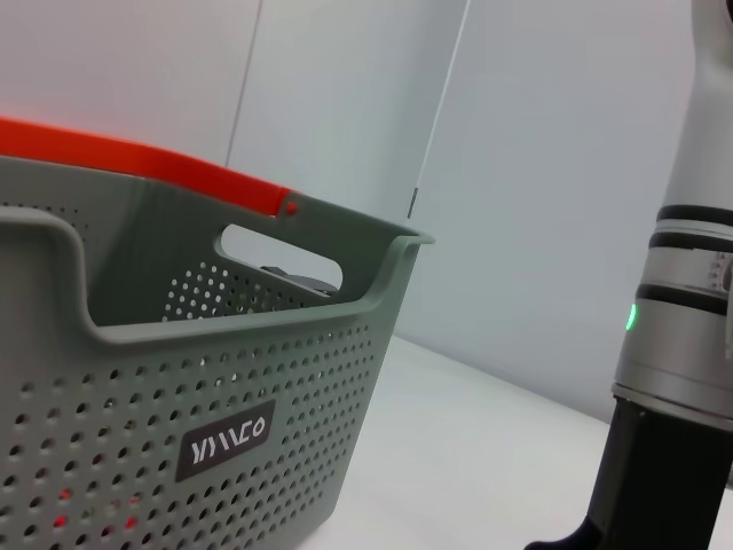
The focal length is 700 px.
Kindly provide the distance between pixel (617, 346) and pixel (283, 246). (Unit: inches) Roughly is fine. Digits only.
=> 17
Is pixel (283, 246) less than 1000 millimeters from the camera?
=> yes
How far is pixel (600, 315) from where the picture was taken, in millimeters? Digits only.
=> 856
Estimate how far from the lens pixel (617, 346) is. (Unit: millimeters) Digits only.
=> 850
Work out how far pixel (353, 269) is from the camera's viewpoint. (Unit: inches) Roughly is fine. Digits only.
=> 18
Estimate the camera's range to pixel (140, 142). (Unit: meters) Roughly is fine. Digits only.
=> 0.53
